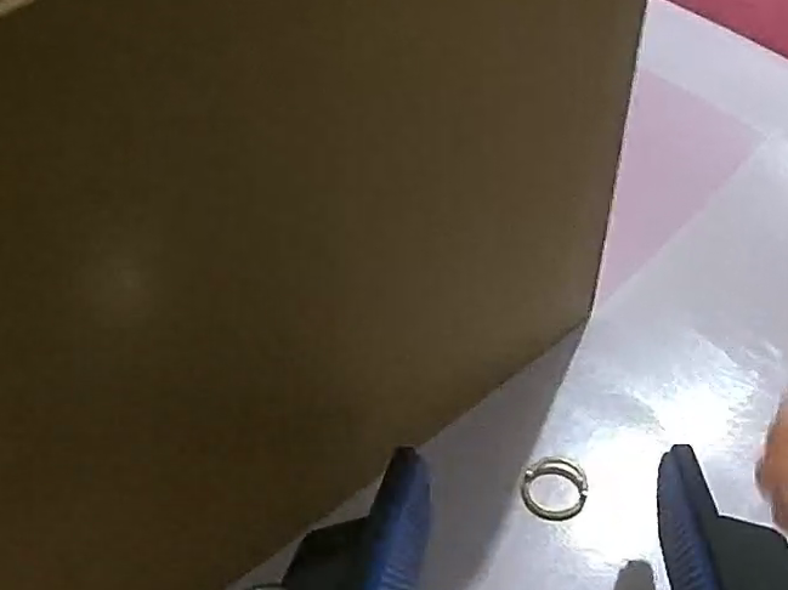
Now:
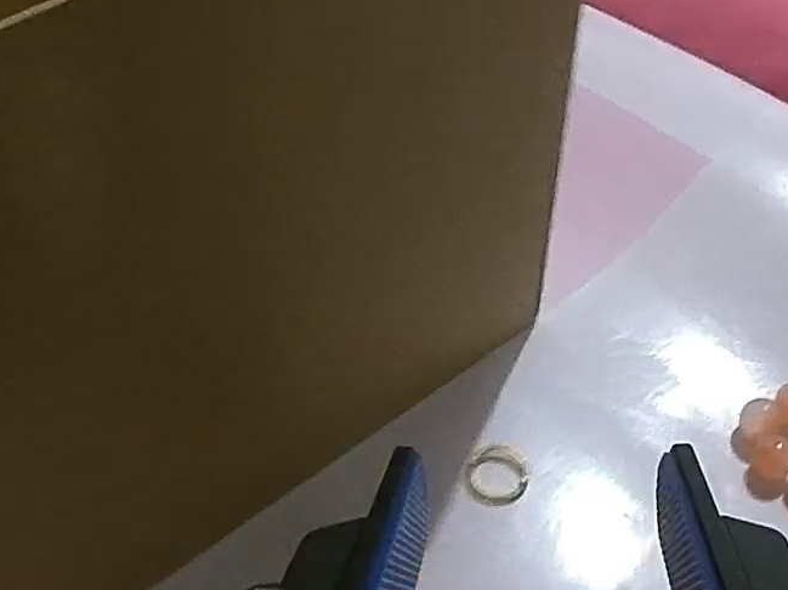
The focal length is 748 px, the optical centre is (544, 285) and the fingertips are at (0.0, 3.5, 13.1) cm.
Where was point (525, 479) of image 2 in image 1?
[585, 493]
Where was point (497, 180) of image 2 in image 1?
[558, 167]
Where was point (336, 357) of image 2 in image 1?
[387, 363]
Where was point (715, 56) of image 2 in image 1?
[758, 34]
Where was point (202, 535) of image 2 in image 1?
[239, 554]
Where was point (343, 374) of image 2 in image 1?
[385, 374]
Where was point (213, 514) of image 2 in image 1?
[250, 532]
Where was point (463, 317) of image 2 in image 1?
[514, 313]
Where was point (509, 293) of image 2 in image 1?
[562, 287]
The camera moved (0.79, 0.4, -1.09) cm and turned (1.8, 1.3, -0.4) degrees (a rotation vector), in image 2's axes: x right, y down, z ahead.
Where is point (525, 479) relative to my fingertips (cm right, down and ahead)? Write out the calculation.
Same point in image 1: (585, 493)
Lens distortion: small
Without the rotation = (585, 493) rotated by (-1.8, -1.3, 0.4) degrees = (567, 519)
Disparity in x = 567 - 525 = 42 px
Pixels from centre = 567 - 544 = 23 px
Depth = (focal length × move right - pixels from centre × move ahead) / disparity = (748 × 0.79 - 23 × (-1.09)) / 42 = (590.92 - (-25.07)) / 42 = 615.99 / 42 = 14.7 cm
Right of the camera = (x - centre x) × depth / focal length = (525 - 544) × 14.7 / 748 = -0.4 cm
Down from the camera = (y - centre y) × depth / focal length = (479 - 285) × 14.7 / 748 = 3.8 cm
Offset = (right, down, depth) - fingertips = (-0.4, 3.8, 14.7) - (0.0, 3.5, 13.1) = (-0.4, 0.3, 1.6) cm
Between the fingers? maybe
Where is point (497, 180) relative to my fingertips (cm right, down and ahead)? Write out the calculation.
Same point in image 1: (558, 167)
Lens distortion: small
Without the rotation = (558, 167) rotated by (-1.8, -1.3, 0.4) degrees = (542, 191)
Disparity in x = 542 - 497 = 45 px
Pixels from centre = 542 - 544 = -2 px
Depth = (focal length × move right - pixels from centre × move ahead) / disparity = (748 × 0.79 - (-2) × (-1.09)) / 45 = (590.92 - 2.18) / 45 = 588.74 / 45 = 13.1 cm
Right of the camera = (x - centre x) × depth / focal length = (497 - 544) × 13.1 / 748 = -0.8 cm
Down from the camera = (y - centre y) × depth / focal length = (180 - 285) × 13.1 / 748 = -1.8 cm
Offset = (right, down, depth) - fingertips = (-0.8, -1.8, 13.1) - (0.0, 3.5, 13.1) = (-0.8, -5.3, 0.0) cm
Between the fingers? no
